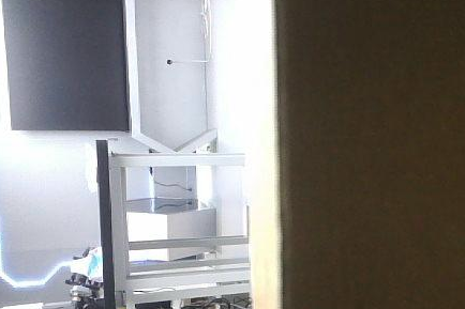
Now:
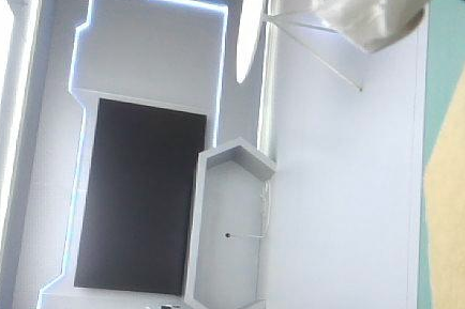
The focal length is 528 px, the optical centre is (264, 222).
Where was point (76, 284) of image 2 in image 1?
[14, 128]
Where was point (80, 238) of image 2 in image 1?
[7, 77]
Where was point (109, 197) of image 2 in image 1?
[29, 26]
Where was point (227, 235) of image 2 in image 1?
[169, 62]
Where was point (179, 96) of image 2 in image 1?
out of view
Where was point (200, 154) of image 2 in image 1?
out of view
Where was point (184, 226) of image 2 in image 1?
[120, 54]
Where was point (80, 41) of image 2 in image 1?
out of view
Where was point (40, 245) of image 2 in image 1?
out of view
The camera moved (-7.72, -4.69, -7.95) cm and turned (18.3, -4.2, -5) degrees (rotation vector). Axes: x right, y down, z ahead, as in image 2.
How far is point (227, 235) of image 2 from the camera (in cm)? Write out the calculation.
In image 1: (169, 62)
Lens distortion: small
Without the rotation = (169, 62) rotated by (-18.3, 4.2, 5) degrees = (218, 230)
Shift in x = 218 - 227 = -9 px, too small to triangulate
Depth by eye ≈ 569.6 cm
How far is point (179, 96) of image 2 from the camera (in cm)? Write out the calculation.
In image 1: out of view, so can't triangulate
Depth by eye ≈ 526.9 cm
